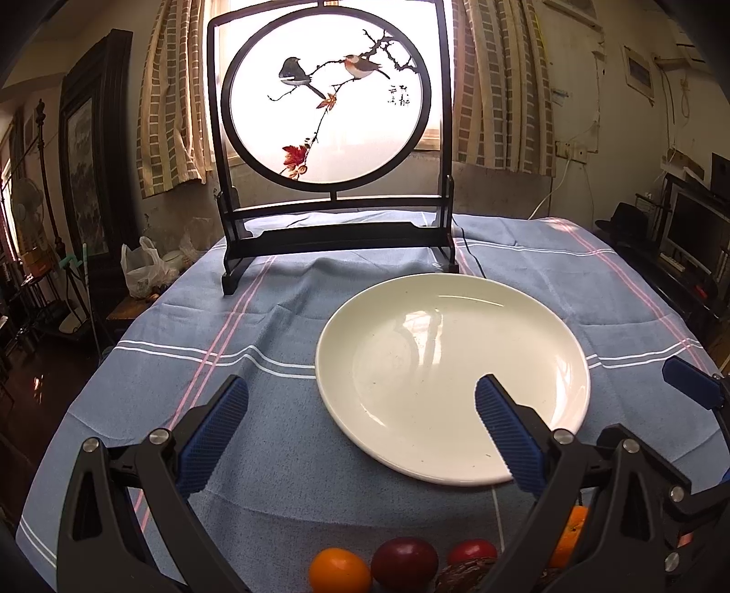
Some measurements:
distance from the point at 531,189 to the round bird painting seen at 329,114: 100.1 centimetres
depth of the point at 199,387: 23.7 centimetres
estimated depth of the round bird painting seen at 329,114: 32.8 centimetres
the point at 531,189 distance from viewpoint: 95.1 centimetres
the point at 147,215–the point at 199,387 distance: 141.7 centimetres
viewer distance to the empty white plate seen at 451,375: 24.2 centimetres
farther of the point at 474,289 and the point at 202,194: The point at 202,194
